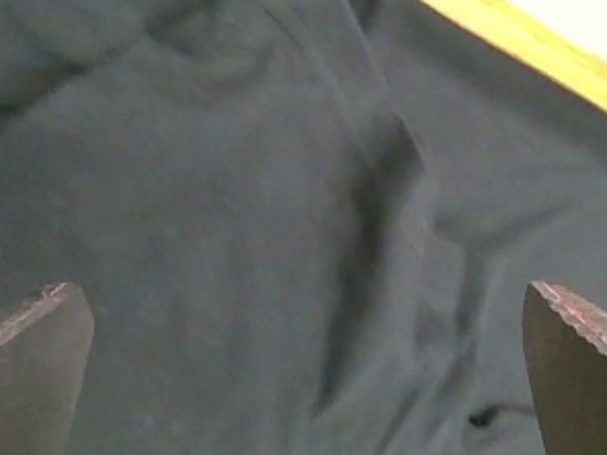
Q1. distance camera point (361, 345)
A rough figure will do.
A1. around 29 cm

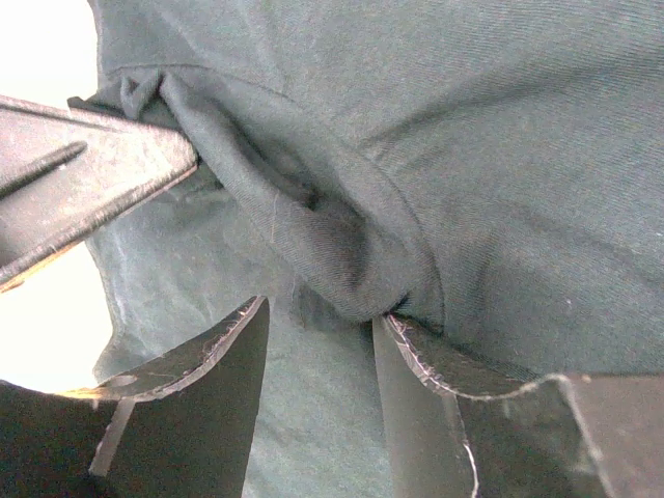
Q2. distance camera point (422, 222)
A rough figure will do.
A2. around 15 cm

